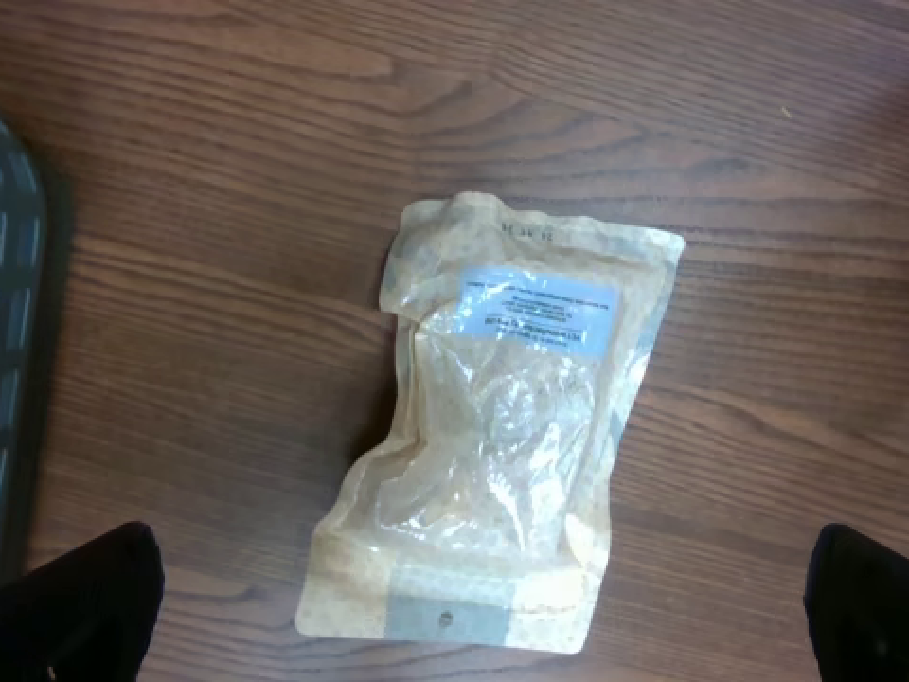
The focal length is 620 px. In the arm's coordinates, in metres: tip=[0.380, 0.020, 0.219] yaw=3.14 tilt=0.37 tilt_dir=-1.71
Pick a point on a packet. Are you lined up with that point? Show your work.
Packet: at (461, 540)
Going straight down, the gripper lands at: (451, 377)
Offset right in the picture ≈ 0.004 m
Offset up in the picture ≈ -0.079 m
Picture right, in the arm's axes = (cos(yaw), sin(yaw)) = (cos(3.14), sin(3.14)) = (-1.000, 0.002)
Picture up, in the arm's axes = (-sin(yaw), cos(yaw)) = (-0.002, -1.000)
Move = offset right × picture right + offset up × picture up = 0.004 × (-1.000, 0.002) + (-0.079) × (-0.002, -1.000) = (-0.004, 0.079) m
Goal = tip + move = (0.380, 0.020) + (-0.004, 0.079) = (0.376, 0.099) m
Distance to move = √((-0.004)² + 0.079²) = 0.079 m
Lined up (within 0.02 m)? 0.079 ≥ 0.02, so no
